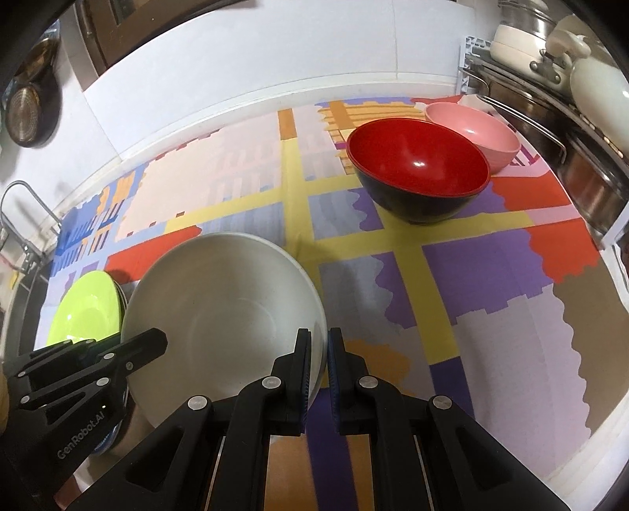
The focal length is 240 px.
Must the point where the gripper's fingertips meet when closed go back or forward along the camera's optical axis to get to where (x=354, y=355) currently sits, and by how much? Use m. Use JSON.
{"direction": "back", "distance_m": 0.031}

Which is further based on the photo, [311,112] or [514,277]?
[311,112]

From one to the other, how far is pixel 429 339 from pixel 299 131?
0.326 metres

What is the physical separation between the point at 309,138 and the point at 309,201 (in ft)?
0.451

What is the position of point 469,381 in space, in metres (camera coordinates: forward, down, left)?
(0.132, 0.077, -0.106)

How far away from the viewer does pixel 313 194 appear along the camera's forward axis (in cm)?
24.5

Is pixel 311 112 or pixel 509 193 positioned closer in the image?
pixel 509 193

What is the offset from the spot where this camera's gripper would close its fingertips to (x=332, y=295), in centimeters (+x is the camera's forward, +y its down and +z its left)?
(5.4, -1.8, -1.0)

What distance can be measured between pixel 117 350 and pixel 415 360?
0.612 feet

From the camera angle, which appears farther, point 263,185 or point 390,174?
point 263,185

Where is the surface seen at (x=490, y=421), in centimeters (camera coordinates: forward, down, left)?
(11.2, 10.5, -12.0)

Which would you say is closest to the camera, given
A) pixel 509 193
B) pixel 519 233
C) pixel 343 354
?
pixel 343 354

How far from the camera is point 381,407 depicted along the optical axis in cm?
6.3

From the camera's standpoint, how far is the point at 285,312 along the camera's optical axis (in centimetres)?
15.1

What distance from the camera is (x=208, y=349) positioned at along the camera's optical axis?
156 millimetres

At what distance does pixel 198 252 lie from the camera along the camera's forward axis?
0.500ft

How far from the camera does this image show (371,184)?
165mm

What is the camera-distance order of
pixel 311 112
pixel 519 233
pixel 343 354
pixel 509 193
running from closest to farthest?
pixel 343 354, pixel 519 233, pixel 509 193, pixel 311 112

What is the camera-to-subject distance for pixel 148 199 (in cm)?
30.7

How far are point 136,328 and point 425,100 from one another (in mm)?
534

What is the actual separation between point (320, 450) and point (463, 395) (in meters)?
0.102

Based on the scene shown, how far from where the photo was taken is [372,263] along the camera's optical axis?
0.192 m

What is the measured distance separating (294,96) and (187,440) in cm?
45.9

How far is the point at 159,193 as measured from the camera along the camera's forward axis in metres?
0.306

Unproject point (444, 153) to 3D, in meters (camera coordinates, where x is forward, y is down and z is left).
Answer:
(0.195, -0.115, -0.123)

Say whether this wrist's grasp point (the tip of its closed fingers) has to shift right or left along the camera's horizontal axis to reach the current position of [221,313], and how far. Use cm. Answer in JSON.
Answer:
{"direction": "left", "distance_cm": 7.1}

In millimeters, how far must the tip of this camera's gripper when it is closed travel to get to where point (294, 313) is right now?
25
